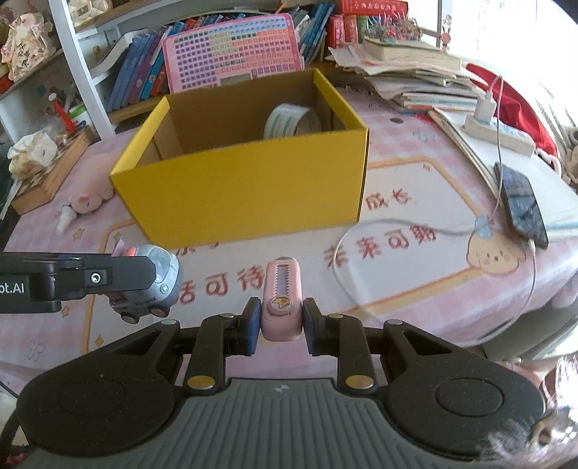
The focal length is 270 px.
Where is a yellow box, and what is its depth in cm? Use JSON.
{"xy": [199, 176], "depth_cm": 23.0}
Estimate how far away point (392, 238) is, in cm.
28.2
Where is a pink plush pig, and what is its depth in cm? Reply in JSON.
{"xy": [91, 186], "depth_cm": 34.6}
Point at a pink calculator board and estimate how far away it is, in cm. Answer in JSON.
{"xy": [227, 52], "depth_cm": 51.7}
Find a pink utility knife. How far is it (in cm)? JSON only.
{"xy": [281, 319], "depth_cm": 11.9}
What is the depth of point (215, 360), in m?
0.067
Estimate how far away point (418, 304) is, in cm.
23.0
